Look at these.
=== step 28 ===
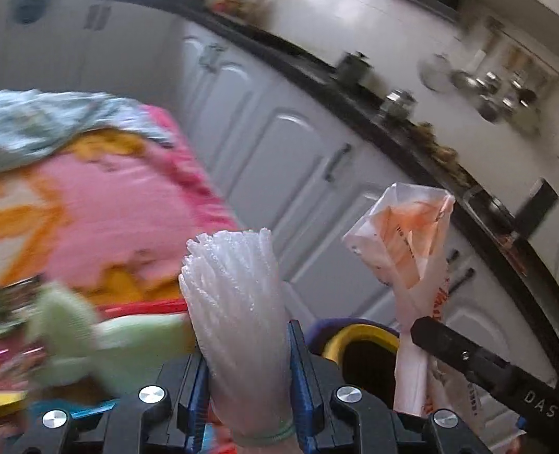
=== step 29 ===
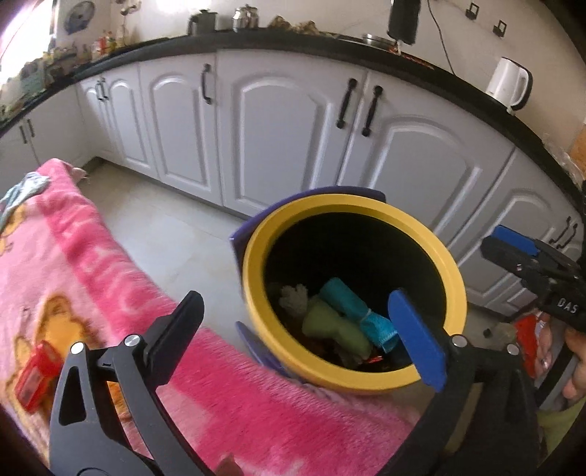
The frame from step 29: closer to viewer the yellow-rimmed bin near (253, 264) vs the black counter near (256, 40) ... The yellow-rimmed bin
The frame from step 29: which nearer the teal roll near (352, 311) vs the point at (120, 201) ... The teal roll near (352, 311)
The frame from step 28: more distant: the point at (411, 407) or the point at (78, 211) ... The point at (78, 211)
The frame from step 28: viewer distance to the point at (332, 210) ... 90.8 cm
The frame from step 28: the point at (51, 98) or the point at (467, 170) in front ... The point at (51, 98)
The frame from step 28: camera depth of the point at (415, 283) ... 20.8 cm
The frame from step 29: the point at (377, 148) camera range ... 48.2 cm
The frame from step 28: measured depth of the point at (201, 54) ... 124.0 cm
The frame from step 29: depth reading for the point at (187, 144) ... 70.4 cm
